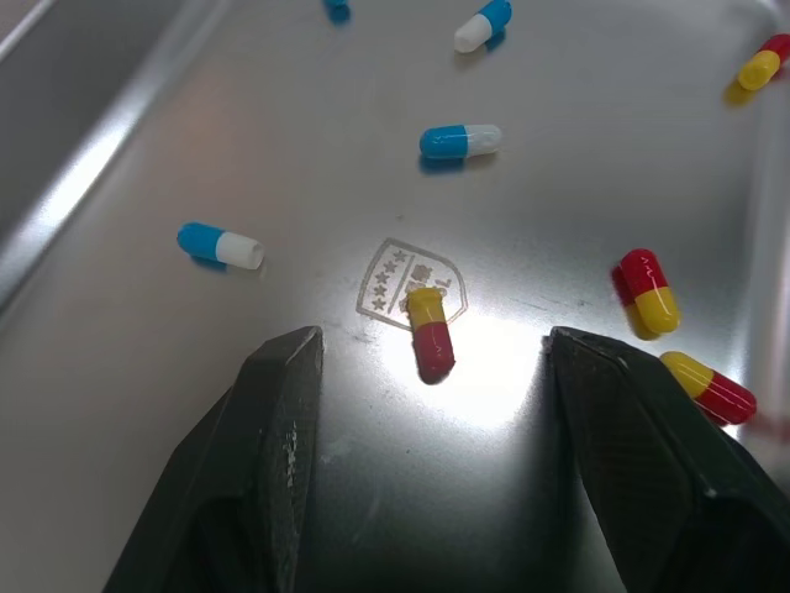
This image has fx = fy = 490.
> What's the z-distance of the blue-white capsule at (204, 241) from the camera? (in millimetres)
~106 millimetres
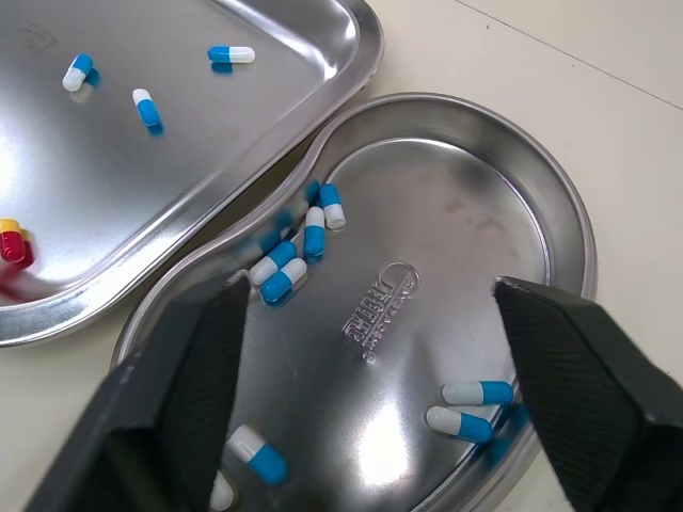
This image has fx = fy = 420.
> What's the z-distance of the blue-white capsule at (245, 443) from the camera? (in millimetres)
~130 millimetres
